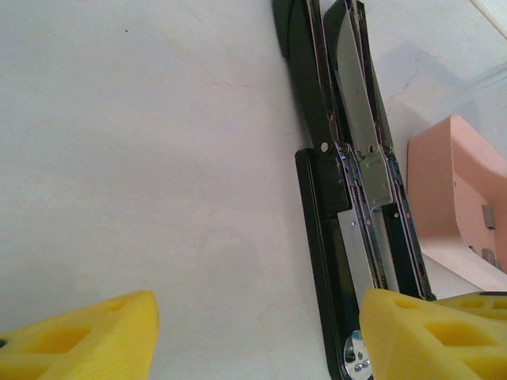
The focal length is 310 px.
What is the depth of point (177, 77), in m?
0.175
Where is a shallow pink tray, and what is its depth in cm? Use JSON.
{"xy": [444, 188], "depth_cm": 24.3}
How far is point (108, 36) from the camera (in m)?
0.158
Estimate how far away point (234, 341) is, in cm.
15.4
